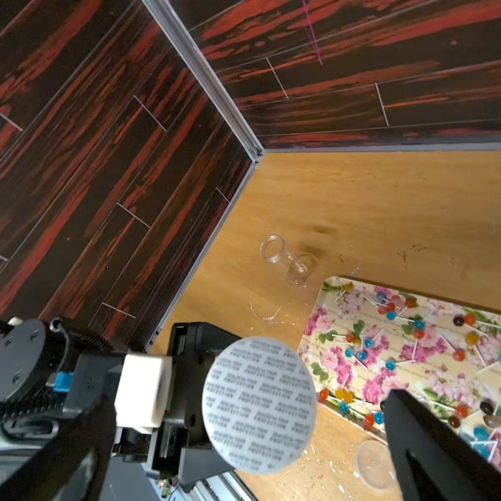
how far do the fingers have to go forward to get to the flowered tray at 450,383 -> The flowered tray at 450,383 lies ahead of the gripper tips, along the gripper axis, by 8.4 inches.
From the wrist camera, does the flowered tray at 450,383 show up left or right of the gripper? -> From the hand's current position, the flowered tray at 450,383 is to the right.
